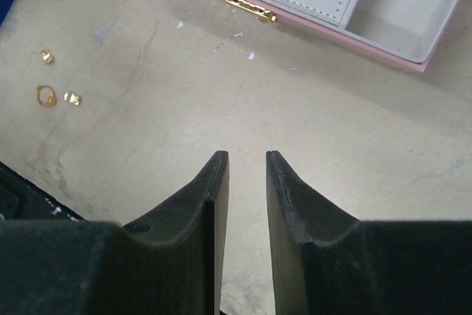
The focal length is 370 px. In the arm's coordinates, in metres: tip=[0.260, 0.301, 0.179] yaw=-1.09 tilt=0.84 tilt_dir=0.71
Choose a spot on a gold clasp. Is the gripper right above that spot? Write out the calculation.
Gold clasp: pixel (237, 2)
Where the gripper would land: (297, 121)
Offset right in the picture: about -0.034 m
Offset up in the picture: about 0.086 m
Picture right, in the arm's axes = (cos(yaw), sin(yaw)) = (cos(-1.09), sin(-1.09)) = (0.462, -0.887)
Picture up, in the arm's axes = (-sin(yaw), cos(yaw)) = (0.887, 0.462)
Move = offset right * picture right + offset up * picture up = -0.034 * (0.462, -0.887) + 0.086 * (0.887, 0.462) = (0.061, 0.070) m
Target = tip + move = (0.260, 0.301) + (0.061, 0.070) = (0.321, 0.371) m
Length of the move = sqrt(0.061^2 + 0.070^2) = 0.093 m
Lined up (within 0.02 m)? 0.093 >= 0.02, so no
